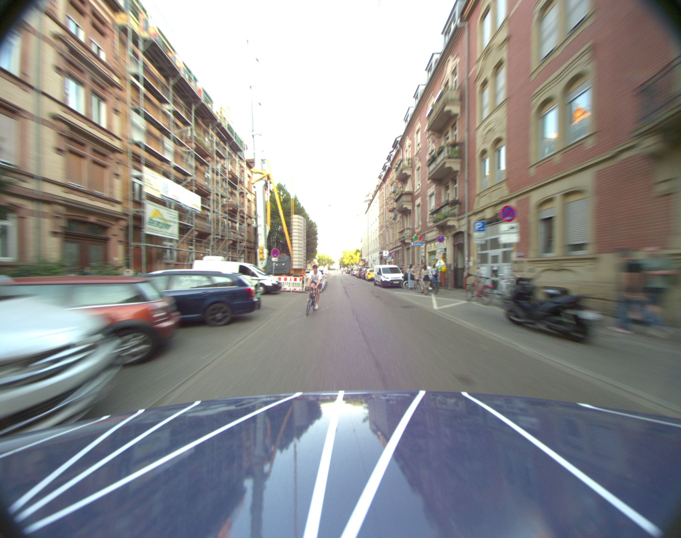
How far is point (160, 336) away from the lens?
160 inches

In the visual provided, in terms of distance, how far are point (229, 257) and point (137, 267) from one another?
11.5 metres

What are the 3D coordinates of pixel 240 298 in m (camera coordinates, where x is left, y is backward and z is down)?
(2.79, -6.59, 0.74)

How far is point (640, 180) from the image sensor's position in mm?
5810

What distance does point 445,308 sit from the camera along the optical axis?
367 inches

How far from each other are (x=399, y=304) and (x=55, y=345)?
1000cm

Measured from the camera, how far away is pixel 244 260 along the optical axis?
32.8 metres

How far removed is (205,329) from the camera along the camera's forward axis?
263 inches

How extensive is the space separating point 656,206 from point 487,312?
4.59 metres

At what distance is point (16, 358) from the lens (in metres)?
1.82

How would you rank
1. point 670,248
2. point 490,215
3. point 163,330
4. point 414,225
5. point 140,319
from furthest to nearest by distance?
point 414,225 > point 490,215 > point 670,248 > point 163,330 > point 140,319

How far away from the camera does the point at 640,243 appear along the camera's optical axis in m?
5.81

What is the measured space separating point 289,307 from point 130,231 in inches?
444

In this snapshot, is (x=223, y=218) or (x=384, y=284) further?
(x=223, y=218)

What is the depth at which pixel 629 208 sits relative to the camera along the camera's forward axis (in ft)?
19.7

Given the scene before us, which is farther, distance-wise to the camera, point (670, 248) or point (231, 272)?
point (231, 272)

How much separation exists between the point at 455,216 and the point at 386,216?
2292 cm

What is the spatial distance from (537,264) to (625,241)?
281 centimetres

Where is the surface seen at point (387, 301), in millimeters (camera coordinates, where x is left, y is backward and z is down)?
(-2268, -11872, 1464)

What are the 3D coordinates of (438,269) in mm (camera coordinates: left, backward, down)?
(-6385, -15800, -147)

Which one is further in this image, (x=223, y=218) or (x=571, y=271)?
(x=223, y=218)

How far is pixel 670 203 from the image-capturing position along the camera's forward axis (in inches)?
208

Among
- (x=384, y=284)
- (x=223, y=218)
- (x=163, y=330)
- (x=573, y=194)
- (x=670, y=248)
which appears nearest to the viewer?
(x=163, y=330)
